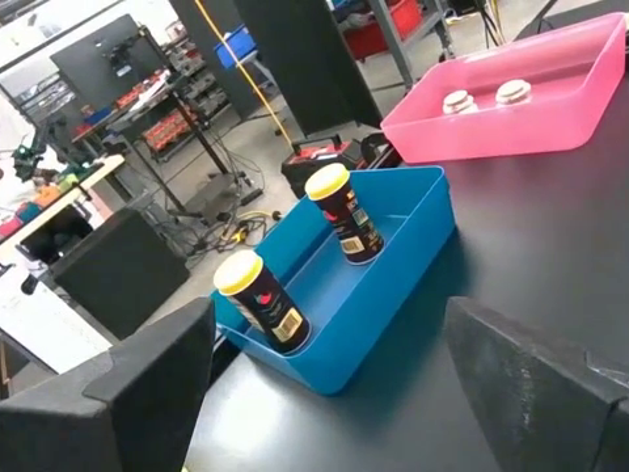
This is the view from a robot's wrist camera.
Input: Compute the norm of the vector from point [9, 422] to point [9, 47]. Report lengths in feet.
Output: 15.9
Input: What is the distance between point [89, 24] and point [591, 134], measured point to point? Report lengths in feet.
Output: 16.0
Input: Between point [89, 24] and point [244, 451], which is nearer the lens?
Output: point [244, 451]
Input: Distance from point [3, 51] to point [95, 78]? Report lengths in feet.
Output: 5.4
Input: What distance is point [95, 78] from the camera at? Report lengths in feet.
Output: 9.2
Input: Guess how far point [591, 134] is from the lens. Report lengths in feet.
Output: 1.5
